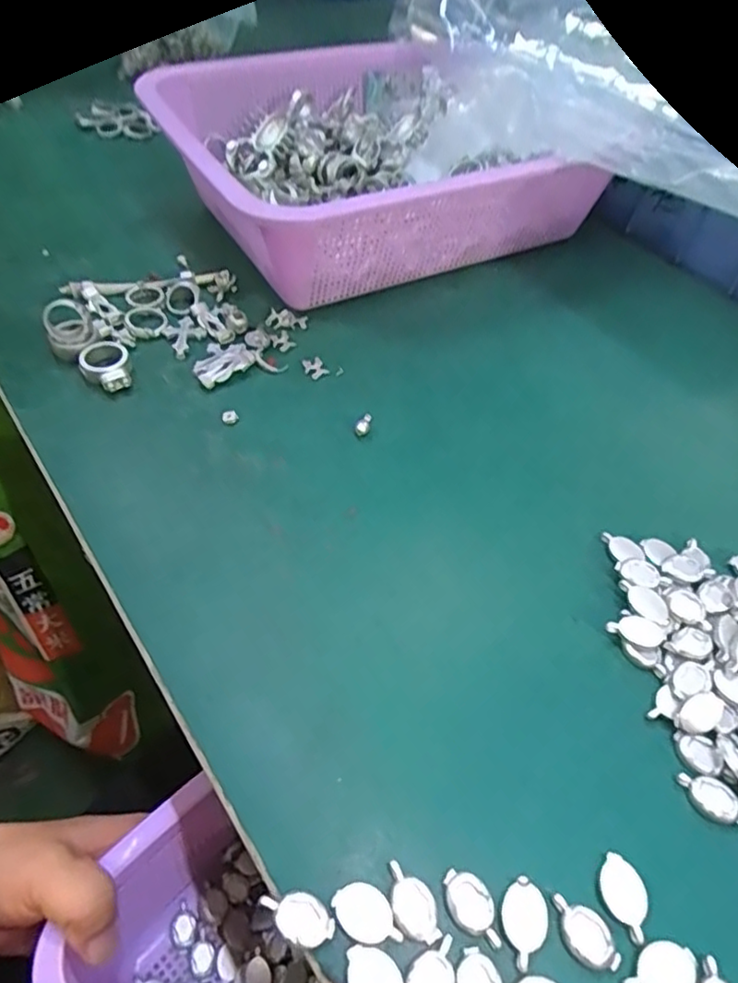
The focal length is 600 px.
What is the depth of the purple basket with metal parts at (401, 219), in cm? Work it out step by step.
Endpoints: (134, 87), (610, 179)
Physical span ≈ 34.5 cm
Span in pixels = √((610 − 134)² + (179 − 87)²) = 485 px
Depth = focal length × physical span ÷ span in pixels = 600 × 34.5 ÷ 485 = 42.7 cm
